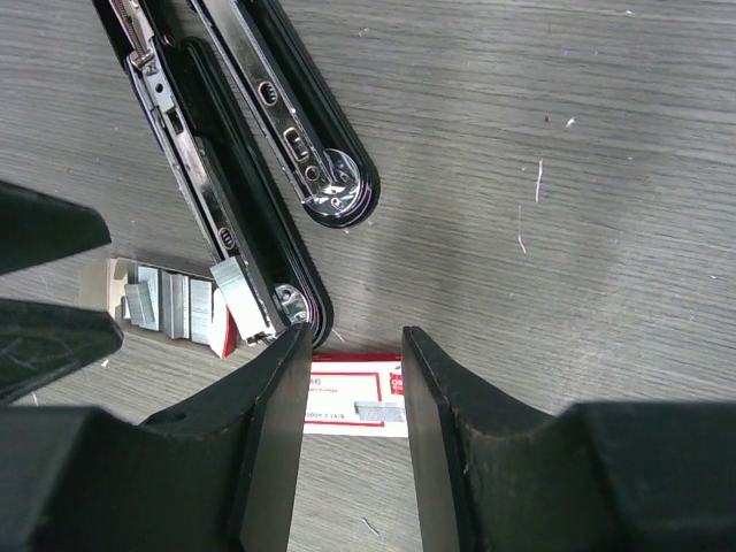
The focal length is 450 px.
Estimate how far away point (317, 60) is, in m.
0.200
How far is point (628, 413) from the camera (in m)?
0.034
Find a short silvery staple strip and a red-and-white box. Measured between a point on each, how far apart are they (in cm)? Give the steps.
Short silvery staple strip: at (239, 301), depth ≈ 19.1 cm
Red-and-white box: at (358, 397), depth ≈ 20.9 cm
Difference in the image plane ≈ 6.7 cm
Depth difference = 20.9 − 19.1 = 1.8 cm
Total distance = √(difference in the image plane² + depth difference²) = √(6.7² + 1.8²) = 6.9 cm
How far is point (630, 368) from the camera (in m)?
0.187
